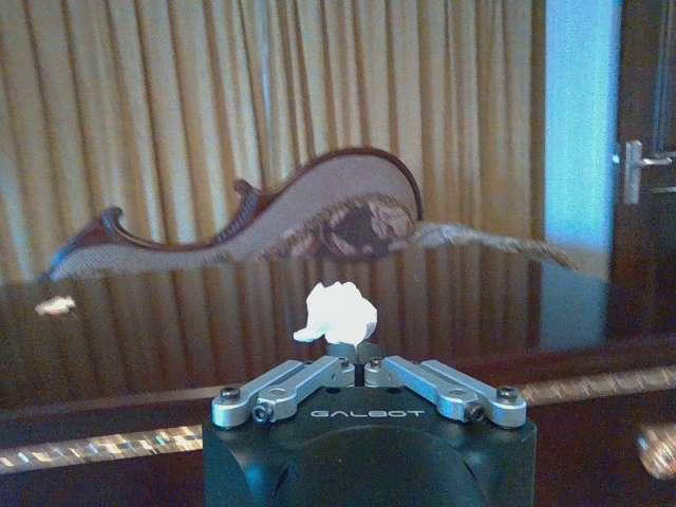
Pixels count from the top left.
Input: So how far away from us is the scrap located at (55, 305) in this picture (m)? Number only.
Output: 0.49
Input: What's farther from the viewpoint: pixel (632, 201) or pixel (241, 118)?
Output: pixel (241, 118)
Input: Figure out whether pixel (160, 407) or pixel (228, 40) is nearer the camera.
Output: pixel (160, 407)
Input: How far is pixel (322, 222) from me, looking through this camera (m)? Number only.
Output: 1.62
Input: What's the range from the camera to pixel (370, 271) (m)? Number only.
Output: 0.57
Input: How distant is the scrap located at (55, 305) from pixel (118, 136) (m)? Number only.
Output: 2.01
